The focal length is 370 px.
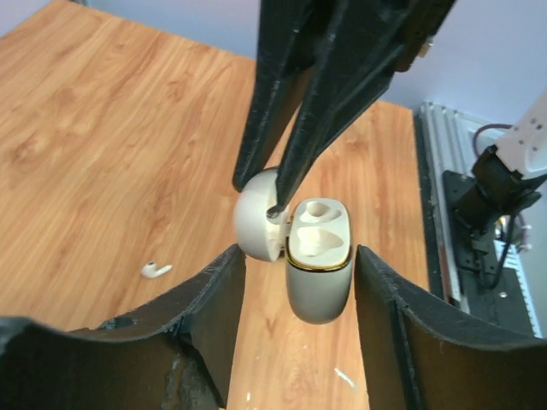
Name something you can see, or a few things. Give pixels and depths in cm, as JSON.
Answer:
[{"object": "white charging case", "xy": [319, 290], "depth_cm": 11.4}]

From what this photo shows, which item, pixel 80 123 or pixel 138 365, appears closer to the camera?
pixel 138 365

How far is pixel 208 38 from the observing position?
0.755 m

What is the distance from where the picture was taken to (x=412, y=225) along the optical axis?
0.549 metres

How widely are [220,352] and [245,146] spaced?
6.9 centimetres

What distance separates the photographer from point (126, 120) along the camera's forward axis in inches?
22.01

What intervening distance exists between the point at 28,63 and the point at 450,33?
713mm

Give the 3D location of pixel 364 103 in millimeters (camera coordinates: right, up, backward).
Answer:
(40, 44, -159)

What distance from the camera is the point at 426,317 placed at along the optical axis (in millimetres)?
77

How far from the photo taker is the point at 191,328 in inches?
2.93

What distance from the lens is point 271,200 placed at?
133 millimetres

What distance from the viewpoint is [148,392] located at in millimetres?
59

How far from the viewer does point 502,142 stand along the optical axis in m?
0.457

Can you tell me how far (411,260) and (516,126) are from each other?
22.0cm

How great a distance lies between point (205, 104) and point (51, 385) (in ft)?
2.012

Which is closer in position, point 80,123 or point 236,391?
point 236,391

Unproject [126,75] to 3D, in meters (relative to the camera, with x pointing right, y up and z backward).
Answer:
(-0.236, 0.210, -0.619)

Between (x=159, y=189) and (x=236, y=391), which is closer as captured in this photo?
(x=236, y=391)
